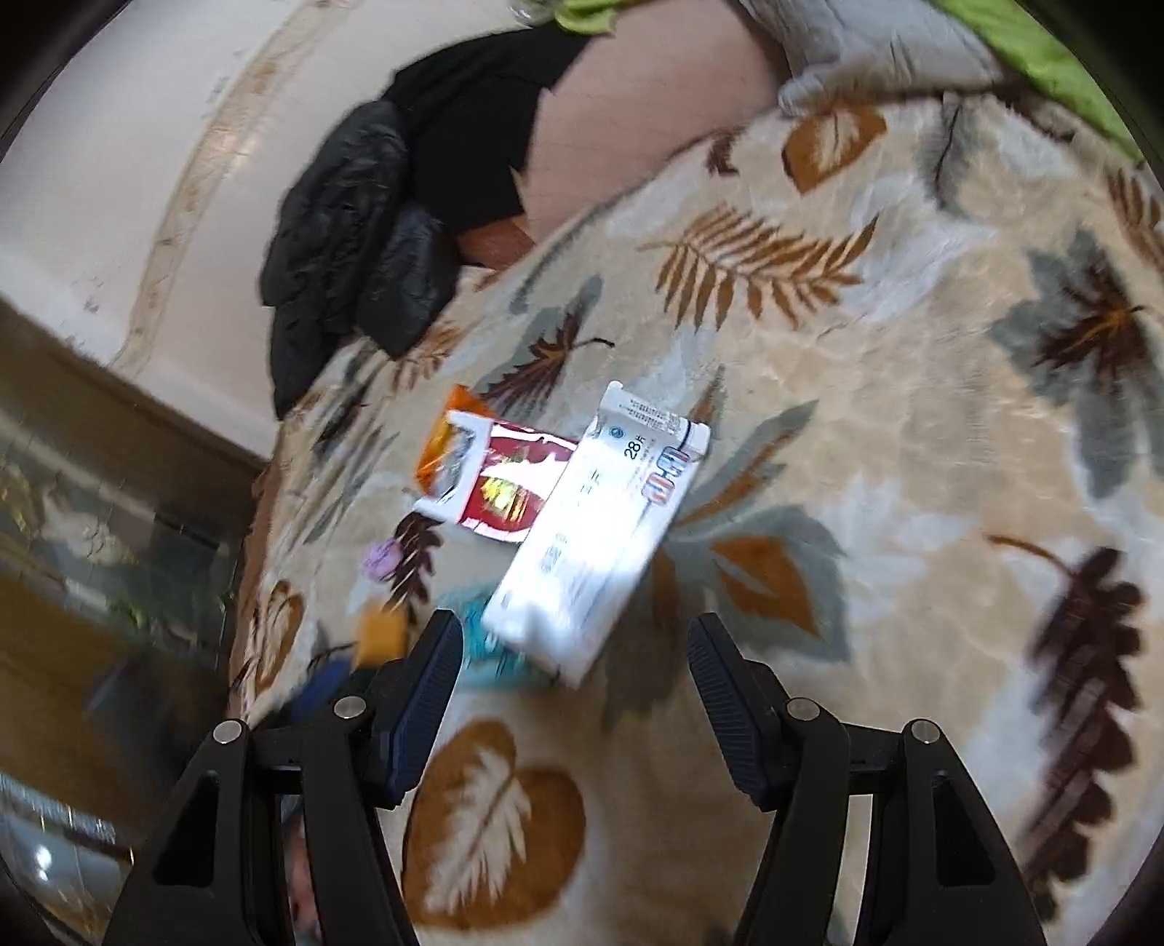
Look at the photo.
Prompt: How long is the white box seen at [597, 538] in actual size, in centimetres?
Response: Best guess, 11.9 cm.

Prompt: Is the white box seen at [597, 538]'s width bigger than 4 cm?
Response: yes

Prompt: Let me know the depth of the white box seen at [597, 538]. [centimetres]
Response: I'd say 18.4 cm.

